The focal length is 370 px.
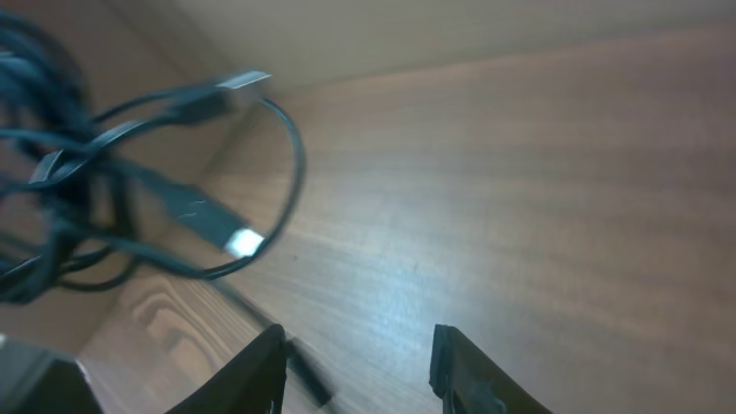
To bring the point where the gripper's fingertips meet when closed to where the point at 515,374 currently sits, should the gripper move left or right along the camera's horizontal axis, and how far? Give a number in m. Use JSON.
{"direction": "right", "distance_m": 0.142}

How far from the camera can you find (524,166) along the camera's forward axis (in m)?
0.465

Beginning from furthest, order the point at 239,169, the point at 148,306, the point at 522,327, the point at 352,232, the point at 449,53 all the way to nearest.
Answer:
the point at 239,169
the point at 148,306
the point at 449,53
the point at 352,232
the point at 522,327

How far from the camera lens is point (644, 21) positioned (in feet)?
1.583

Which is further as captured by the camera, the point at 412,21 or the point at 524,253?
the point at 412,21

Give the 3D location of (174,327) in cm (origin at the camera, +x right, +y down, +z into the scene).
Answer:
(-35.0, 22.3, 68.3)

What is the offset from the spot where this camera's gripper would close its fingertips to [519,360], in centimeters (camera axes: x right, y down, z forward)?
(14.7, 11.1, 25.7)

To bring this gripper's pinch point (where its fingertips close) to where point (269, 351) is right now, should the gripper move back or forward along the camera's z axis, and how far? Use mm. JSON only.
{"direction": "back", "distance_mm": 18}

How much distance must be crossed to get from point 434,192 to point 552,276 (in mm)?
195

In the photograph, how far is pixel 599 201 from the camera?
39.1 cm

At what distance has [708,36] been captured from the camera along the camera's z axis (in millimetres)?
424

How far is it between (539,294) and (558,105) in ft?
0.855

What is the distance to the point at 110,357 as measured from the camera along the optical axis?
744mm

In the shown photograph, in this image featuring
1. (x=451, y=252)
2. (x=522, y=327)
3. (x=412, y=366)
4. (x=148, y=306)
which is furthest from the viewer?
(x=148, y=306)

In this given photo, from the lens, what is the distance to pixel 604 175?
0.403 meters

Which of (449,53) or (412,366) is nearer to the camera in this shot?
(412,366)

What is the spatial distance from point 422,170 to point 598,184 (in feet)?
0.754

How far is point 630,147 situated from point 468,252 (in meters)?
0.209

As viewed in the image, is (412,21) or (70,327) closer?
(412,21)

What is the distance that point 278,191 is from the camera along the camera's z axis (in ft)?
2.421

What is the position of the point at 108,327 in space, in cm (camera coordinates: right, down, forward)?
(-56.6, 26.8, 81.8)

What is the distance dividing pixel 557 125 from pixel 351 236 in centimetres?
31.6

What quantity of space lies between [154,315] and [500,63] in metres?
0.791

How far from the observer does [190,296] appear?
2.324 ft

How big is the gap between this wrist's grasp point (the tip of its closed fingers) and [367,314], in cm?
39.0

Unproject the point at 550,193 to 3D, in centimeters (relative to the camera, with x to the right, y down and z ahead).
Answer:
(21.3, -1.4, 42.6)

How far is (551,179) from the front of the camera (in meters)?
0.434
